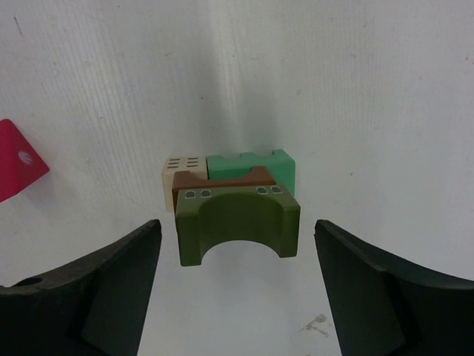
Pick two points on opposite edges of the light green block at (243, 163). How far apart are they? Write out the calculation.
Physical size ≈ 6.4 cm
Edge pixels: (208, 156), (295, 174)
Apparent size = √((295 - 208)² + (174 - 156)²) = 89 px
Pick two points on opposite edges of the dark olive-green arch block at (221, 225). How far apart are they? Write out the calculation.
Physical size ≈ 5.9 cm
Edge pixels: (176, 228), (298, 221)
Apparent size = √((298 - 176)² + (228 - 221)²) = 122 px
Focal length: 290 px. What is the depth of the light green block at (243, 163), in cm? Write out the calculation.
Distance = focal length × physical size / apparent size = 290 × 6.4 / 89 = 20.9 cm
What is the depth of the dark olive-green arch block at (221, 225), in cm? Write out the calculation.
Distance = focal length × physical size / apparent size = 290 × 5.9 / 122 = 14.0 cm
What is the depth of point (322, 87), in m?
0.207
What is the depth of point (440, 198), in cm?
25.9
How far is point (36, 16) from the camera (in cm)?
16.9
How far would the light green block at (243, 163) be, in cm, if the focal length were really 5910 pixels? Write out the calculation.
Distance = focal length × physical size / apparent size = 5910 × 6.4 / 89 = 425.0 cm
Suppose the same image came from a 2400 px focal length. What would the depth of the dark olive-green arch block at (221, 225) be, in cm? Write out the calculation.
Distance = focal length × physical size / apparent size = 2400 × 5.9 / 122 = 116.1 cm
